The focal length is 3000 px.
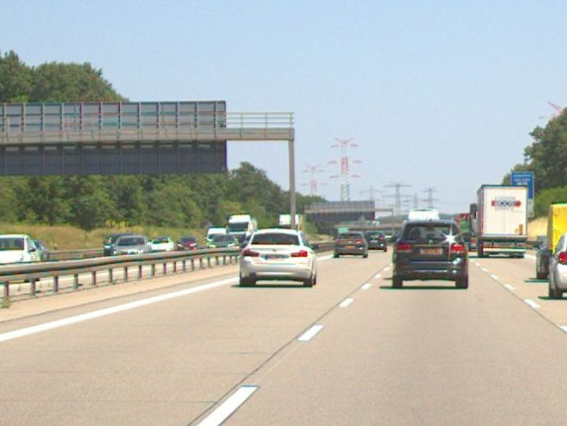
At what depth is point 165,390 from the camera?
89.2 feet

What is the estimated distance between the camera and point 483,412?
79.3 feet

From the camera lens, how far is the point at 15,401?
25.4 m

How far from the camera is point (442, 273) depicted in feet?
244
